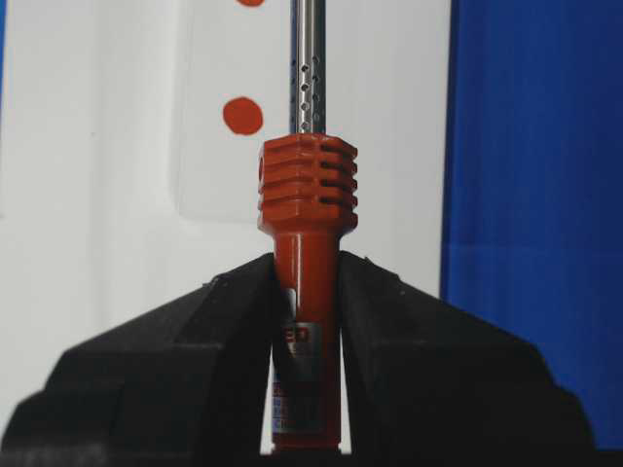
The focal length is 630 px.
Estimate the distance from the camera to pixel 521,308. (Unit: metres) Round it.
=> About 0.36 m.
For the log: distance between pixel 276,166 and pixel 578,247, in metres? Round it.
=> About 0.28 m.
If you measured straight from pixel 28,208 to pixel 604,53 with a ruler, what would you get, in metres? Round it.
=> About 0.33 m.
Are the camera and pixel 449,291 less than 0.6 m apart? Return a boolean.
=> True
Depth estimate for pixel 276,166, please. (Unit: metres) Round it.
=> About 0.15 m.
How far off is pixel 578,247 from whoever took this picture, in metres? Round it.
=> About 0.37 m.
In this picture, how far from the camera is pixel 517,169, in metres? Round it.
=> About 0.36 m.
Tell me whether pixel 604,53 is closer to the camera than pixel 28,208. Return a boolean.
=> False
